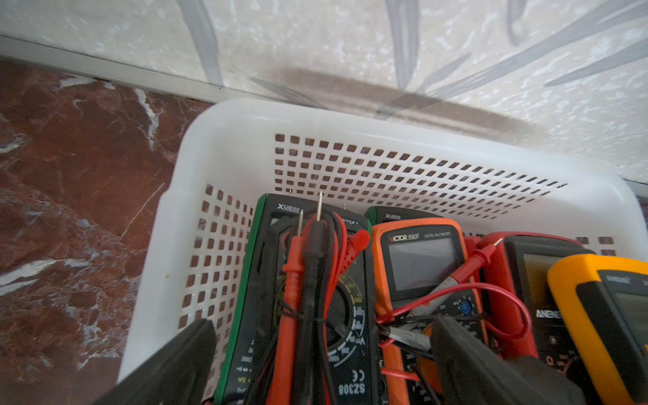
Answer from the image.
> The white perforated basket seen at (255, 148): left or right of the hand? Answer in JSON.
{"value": "left"}
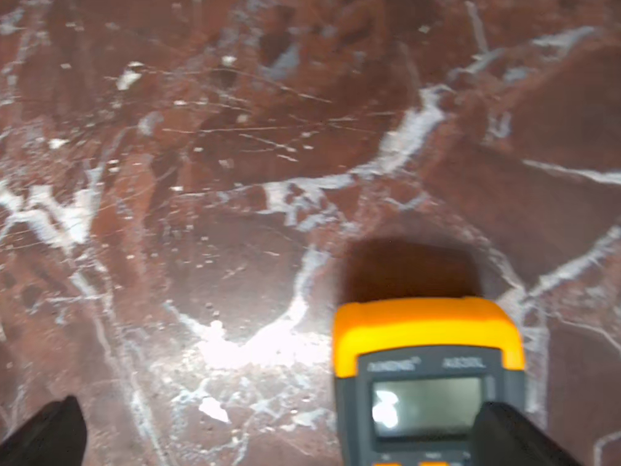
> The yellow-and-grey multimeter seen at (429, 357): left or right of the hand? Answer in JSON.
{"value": "right"}
